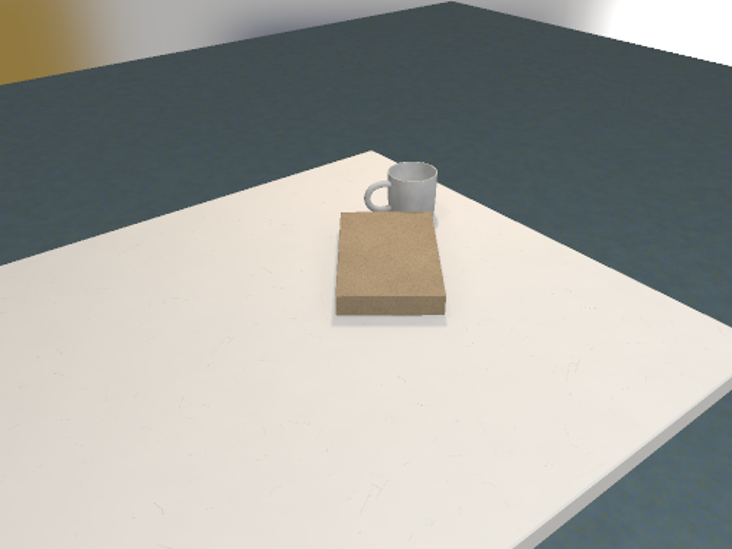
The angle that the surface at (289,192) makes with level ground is 0°.
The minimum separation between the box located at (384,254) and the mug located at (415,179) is 12mm.
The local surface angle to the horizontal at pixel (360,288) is 1°.
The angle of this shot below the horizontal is 33°.
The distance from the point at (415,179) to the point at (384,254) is 217mm.
